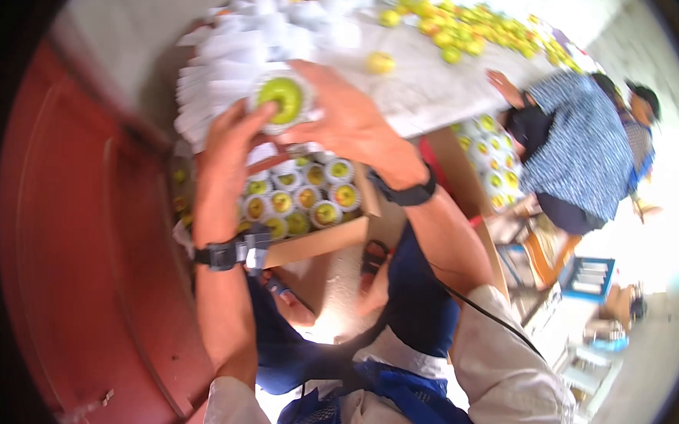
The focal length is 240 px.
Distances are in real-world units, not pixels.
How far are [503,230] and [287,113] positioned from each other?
41.25 inches

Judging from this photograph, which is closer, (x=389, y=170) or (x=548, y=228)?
(x=389, y=170)

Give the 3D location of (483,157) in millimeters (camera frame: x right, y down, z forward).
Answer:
(478, -186, 670)

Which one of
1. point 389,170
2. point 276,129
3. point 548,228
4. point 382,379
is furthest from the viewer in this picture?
point 548,228

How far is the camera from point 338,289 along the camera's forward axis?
2.641 ft

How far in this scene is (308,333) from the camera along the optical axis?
0.760m

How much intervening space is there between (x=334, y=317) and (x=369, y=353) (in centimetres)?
36.2

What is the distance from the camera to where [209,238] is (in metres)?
0.248

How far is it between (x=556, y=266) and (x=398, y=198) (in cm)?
81.7

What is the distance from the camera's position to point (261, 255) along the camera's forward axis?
0.950 ft

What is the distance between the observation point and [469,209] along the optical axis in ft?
2.411

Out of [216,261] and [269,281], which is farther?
[269,281]

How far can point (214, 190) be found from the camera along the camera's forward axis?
0.769 ft

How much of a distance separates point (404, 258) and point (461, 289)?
15.2 centimetres

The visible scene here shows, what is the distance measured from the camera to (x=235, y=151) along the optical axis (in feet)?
0.767

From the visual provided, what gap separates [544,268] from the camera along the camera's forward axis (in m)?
0.579

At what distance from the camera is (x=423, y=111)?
0.495 metres

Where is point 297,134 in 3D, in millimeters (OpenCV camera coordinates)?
(-51, -92, 267)

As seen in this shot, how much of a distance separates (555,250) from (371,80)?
2.888 ft

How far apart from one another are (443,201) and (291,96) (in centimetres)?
22.6

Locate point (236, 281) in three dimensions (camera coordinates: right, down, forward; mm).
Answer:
(-134, 89, 276)

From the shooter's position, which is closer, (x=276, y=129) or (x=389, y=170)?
(x=389, y=170)

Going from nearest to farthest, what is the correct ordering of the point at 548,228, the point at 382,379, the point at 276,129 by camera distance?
the point at 276,129
the point at 382,379
the point at 548,228
